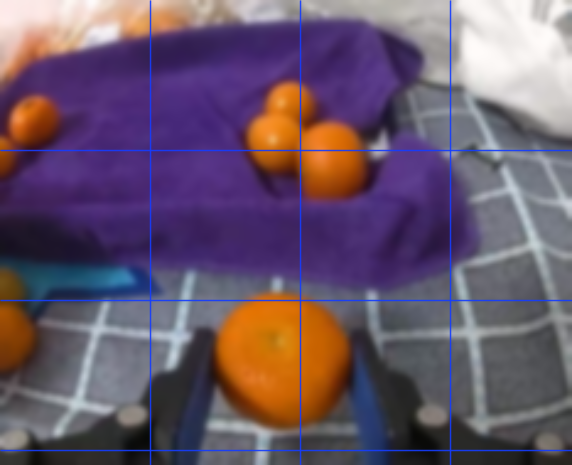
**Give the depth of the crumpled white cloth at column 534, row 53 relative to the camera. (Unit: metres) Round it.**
Maybe 0.20 m.

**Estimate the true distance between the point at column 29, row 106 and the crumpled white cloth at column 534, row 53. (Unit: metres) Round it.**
That's roughly 0.36 m.

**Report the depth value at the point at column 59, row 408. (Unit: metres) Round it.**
0.15 m or so.

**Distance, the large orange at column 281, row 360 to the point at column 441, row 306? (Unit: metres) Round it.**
It comes to 0.10 m.

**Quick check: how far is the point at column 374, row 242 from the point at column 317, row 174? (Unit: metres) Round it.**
They're about 0.04 m apart.

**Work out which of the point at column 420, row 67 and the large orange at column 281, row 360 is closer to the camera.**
It looks like the large orange at column 281, row 360 is nearer.

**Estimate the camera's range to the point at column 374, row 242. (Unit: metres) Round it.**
Roughly 0.16 m.

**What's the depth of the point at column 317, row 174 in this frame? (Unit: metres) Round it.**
It's roughly 0.18 m from the lens.

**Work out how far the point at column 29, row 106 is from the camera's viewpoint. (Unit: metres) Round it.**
About 0.25 m.

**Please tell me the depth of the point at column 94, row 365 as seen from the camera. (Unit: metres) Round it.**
About 0.16 m.

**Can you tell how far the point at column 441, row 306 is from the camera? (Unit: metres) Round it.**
Its depth is about 0.17 m.

